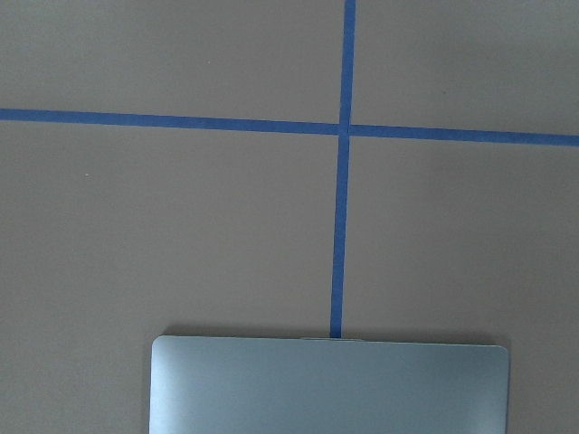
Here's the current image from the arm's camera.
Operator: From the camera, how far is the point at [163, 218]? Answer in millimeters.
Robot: roughly 359 millimeters
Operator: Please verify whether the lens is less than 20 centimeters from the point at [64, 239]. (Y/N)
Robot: N
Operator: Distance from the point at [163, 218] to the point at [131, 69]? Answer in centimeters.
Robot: roughly 12.9 centimeters
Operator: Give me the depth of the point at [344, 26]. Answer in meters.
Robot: roughly 0.360 meters
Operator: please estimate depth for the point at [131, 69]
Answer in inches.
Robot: roughly 14.1 inches
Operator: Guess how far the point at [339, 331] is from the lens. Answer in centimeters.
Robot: roughly 36.2 centimeters
